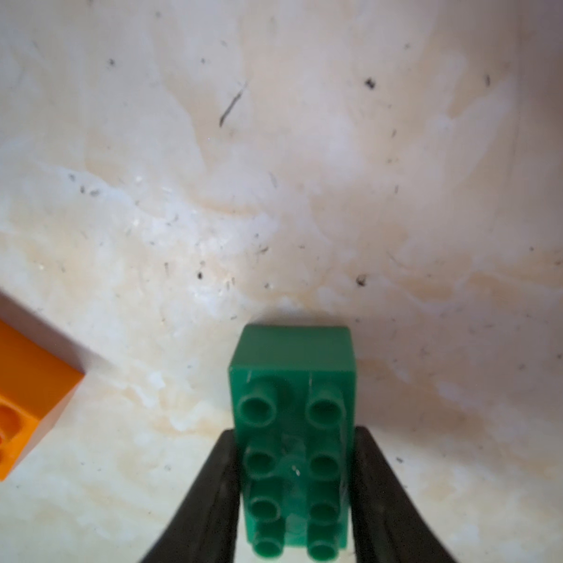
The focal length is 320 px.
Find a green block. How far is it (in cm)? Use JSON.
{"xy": [293, 376], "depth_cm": 7.7}
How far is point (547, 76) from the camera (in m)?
0.070
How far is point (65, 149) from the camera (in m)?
0.082
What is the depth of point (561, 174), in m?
0.076
